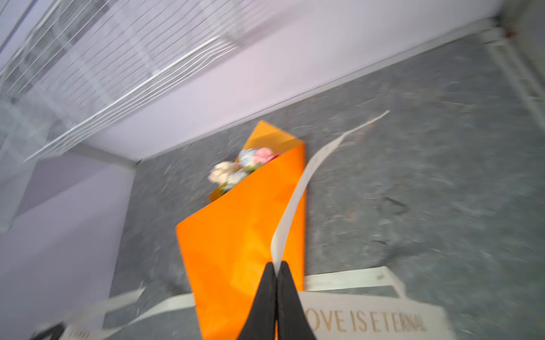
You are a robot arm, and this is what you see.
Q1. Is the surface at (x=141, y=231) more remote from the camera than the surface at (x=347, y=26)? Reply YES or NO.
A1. YES

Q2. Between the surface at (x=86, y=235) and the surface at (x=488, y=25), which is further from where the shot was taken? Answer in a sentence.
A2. Between the surface at (x=86, y=235) and the surface at (x=488, y=25), the one that lies farther from the camera is the surface at (x=86, y=235).

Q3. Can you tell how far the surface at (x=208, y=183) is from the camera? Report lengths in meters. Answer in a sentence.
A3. In camera coordinates, the surface at (x=208, y=183) has a depth of 0.579 metres.

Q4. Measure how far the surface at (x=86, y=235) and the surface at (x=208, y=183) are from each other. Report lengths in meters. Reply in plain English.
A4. Straight-line distance, the surface at (x=86, y=235) to the surface at (x=208, y=183): 0.472 metres.

